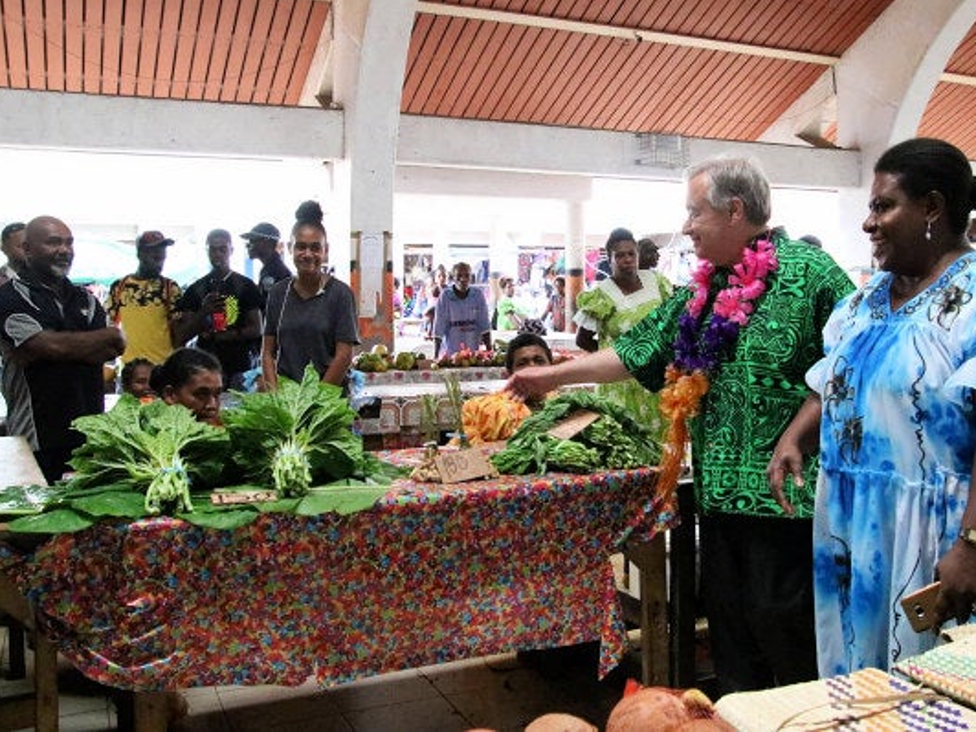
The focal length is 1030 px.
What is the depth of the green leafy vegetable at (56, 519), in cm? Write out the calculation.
Opposite edges: (8, 527), (93, 519)
Physical span ~ 22.0 cm
Apparent span = sqrt((93 - 8)**2 + (527 - 519)**2) = 85 px
Distance from the camera = focal length * physical span / apparent span = 1030 * 22.0 / 85 = 266.6 cm
